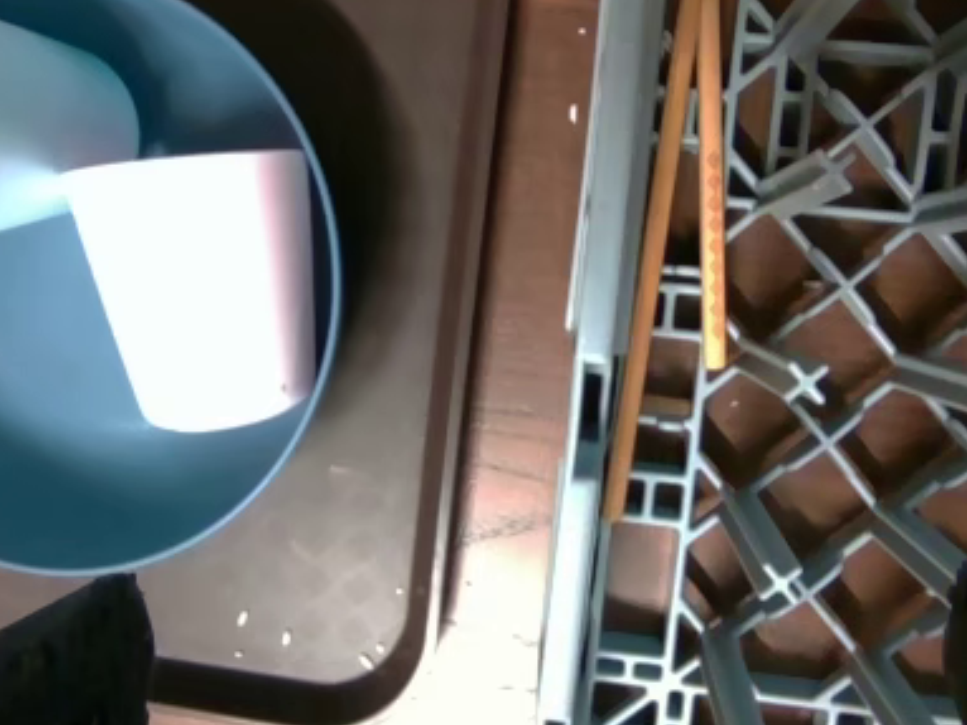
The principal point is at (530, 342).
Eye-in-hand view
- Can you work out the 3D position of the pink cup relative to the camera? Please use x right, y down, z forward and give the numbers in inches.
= -3.9, -0.6, 9.7
